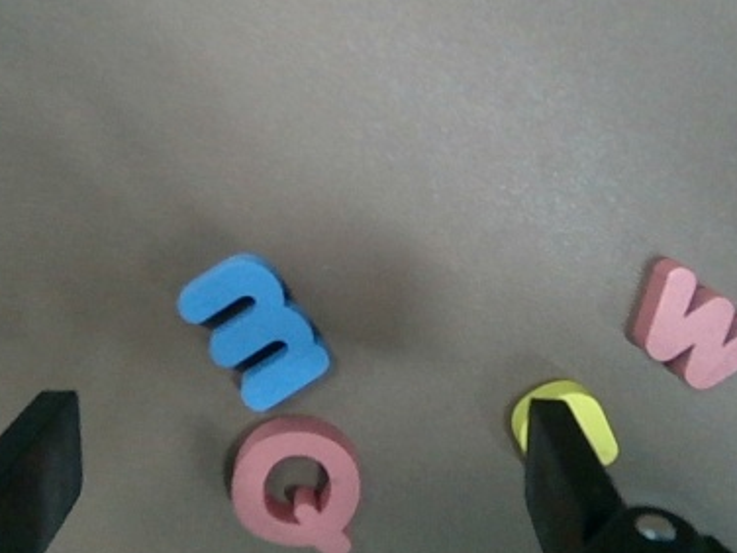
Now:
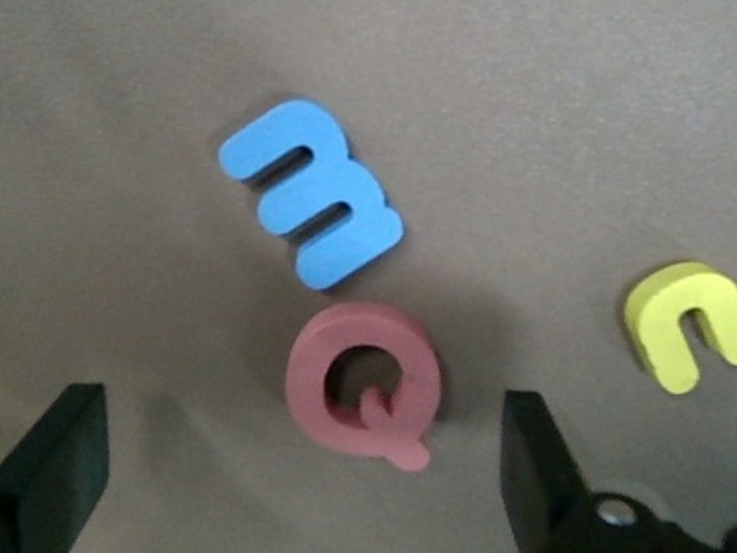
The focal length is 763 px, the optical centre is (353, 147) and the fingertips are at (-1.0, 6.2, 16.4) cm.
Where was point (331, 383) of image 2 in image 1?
[269, 487]
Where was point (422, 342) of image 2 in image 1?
[345, 450]
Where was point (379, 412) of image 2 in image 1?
[309, 510]
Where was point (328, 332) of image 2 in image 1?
[267, 445]
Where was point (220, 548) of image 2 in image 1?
out of view
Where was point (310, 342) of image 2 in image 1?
[252, 453]
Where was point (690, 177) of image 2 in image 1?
[563, 312]
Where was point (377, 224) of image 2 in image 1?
[308, 357]
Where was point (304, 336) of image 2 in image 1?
[247, 448]
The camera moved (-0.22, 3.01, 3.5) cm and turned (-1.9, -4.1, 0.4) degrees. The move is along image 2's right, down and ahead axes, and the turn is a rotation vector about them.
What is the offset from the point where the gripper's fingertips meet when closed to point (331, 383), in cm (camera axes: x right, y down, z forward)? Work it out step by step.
Same point in image 1: (269, 487)
Lens distortion: small
Without the rotation = (269, 487) rotated by (1.9, 4.1, -0.4) degrees = (327, 456)
Shift in y = 456 - 383 = 73 px
Pixels from centre = 456 - 147 = 309 px
Depth = (focal length * move down - pixels from centre * move ahead) / shift = (763 * 3.01 - 309 * 3.5) / 73 = (2296.63 - 1081.5) / 73 = 1215.13 / 73 = 16.6 cm
Right of the camera = (x - centre x) * depth / focal length = (331 - 353) * 16.6 / 763 = -0.5 cm
Down from the camera = (y - centre y) * depth / focal length = (383 - 147) * 16.6 / 763 = 5.1 cm
Offset = (right, down, depth) - fingertips = (-0.5, 5.1, 16.6) - (-1.0, 6.2, 16.4) = (0.5, -1.1, 0.2) cm
Between the fingers? yes
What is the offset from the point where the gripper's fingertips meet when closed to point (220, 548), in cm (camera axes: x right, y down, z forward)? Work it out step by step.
Same point in image 1: out of view, so can't triangulate
Depth: about 17.2 cm
Right of the camera = (x - centre x) * depth / focal length = (220 - 353) * 17.2 / 763 = -3.0 cm
Down from the camera = (y - centre y) * depth / focal length = (548 - 147) * 17.2 / 763 = 9.0 cm
Offset = (right, down, depth) - fingertips = (-3.0, 9.0, 17.2) - (-1.0, 6.2, 16.4) = (-2.0, 2.8, 0.8) cm
Between the fingers? no
